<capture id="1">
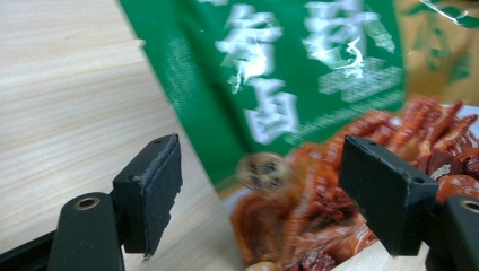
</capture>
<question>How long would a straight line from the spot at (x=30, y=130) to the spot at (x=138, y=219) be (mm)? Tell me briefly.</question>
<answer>Estimated: 153 mm.</answer>
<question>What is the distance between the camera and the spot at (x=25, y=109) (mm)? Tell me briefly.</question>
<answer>It's roughly 173 mm from the lens.</answer>
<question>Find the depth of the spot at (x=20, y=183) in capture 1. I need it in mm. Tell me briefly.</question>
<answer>Around 145 mm.</answer>
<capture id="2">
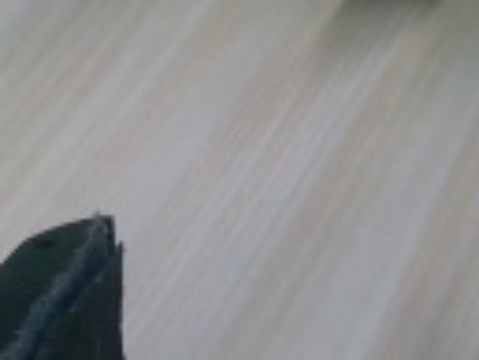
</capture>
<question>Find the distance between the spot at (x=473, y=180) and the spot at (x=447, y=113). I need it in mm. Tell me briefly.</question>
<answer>That's roughly 22 mm.</answer>
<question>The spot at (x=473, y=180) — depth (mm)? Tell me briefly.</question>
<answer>Approximately 192 mm.</answer>
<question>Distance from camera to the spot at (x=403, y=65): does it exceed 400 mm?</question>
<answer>no</answer>
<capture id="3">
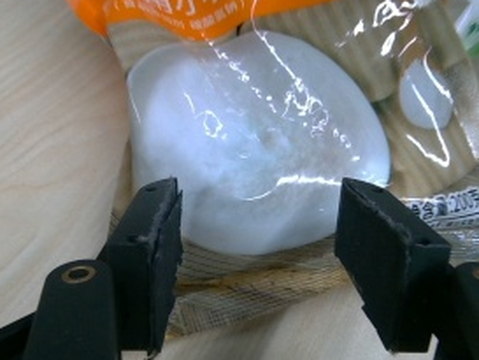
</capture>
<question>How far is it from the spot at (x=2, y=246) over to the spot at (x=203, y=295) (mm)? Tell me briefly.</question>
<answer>I get 74 mm.</answer>
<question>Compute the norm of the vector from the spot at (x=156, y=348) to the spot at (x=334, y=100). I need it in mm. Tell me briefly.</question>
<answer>The distance is about 99 mm.</answer>
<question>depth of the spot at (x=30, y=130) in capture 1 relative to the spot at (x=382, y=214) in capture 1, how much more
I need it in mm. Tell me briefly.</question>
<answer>My estimate is 91 mm.</answer>
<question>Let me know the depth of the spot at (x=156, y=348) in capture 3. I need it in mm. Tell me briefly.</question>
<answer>Estimated at 74 mm.</answer>
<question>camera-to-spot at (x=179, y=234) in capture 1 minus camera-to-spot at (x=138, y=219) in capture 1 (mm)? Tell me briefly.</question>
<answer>My estimate is 86 mm.</answer>
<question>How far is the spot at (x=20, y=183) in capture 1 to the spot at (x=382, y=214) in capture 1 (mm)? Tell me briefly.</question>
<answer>About 187 mm, straight-line.</answer>
